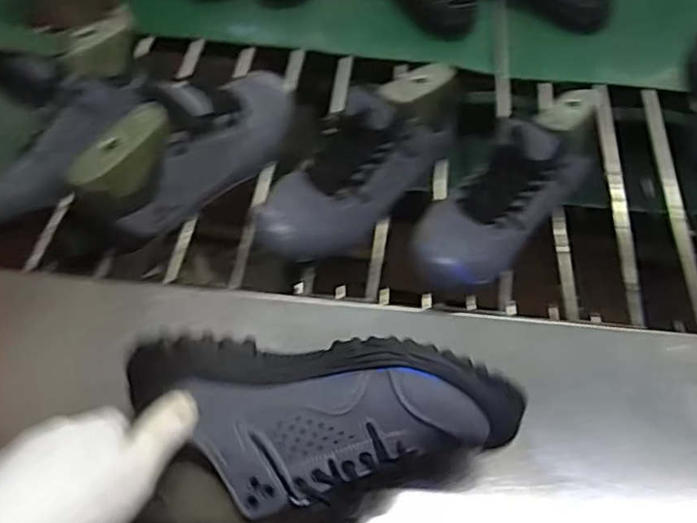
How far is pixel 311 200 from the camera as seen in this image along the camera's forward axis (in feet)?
2.055

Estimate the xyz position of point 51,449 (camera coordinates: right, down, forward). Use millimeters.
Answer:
(-186, 118, 401)

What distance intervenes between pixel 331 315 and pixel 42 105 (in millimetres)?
377

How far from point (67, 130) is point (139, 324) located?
0.739 ft

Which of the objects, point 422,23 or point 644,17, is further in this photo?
point 644,17

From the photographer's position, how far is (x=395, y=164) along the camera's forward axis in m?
0.661

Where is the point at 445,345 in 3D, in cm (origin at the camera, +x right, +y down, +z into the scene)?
(9.7, 8.2, 60.3)

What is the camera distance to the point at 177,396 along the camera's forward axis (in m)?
0.437

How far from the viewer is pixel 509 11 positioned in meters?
0.939

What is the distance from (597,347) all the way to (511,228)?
0.142 metres

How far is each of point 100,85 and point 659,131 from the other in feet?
2.293

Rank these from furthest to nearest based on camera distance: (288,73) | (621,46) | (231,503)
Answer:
(621,46) → (288,73) → (231,503)

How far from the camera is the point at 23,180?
65.7 cm

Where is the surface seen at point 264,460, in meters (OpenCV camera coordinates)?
(-0.056, 0.135, 0.424)

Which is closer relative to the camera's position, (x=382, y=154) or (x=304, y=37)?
(x=382, y=154)

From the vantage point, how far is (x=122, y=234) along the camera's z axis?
2.089 ft

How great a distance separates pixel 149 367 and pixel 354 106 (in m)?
0.315

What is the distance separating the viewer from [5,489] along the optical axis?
373 mm

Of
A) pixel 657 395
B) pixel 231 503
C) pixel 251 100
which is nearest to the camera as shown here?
pixel 231 503

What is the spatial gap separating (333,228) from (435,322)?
0.146m

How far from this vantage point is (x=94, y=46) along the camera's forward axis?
0.692 meters

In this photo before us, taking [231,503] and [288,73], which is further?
[288,73]

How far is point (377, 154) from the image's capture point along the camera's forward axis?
0.638 m
